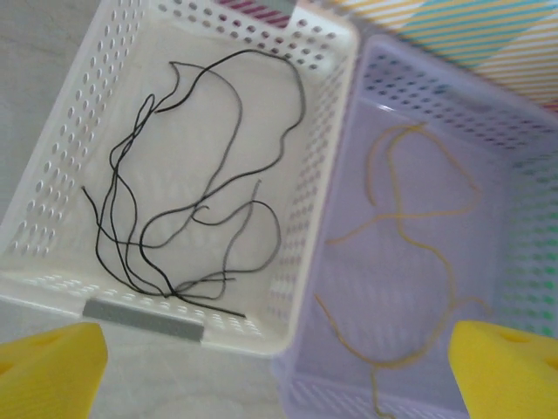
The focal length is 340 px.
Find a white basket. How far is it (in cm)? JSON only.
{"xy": [115, 38], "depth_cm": 28.8}
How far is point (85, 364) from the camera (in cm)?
8.6
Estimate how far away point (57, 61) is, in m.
0.325
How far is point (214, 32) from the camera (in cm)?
35.3
